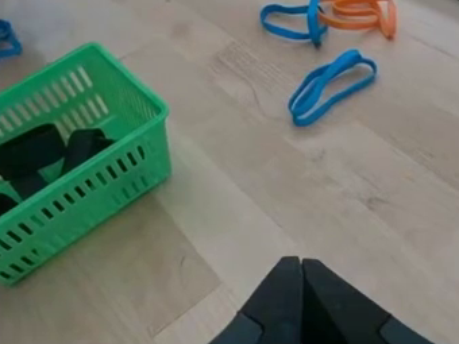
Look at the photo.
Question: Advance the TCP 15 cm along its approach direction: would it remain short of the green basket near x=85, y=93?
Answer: Yes

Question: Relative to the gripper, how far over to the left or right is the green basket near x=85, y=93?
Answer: The side offset from the fingertips to the green basket near x=85, y=93 works out to 5.6 in to the left.

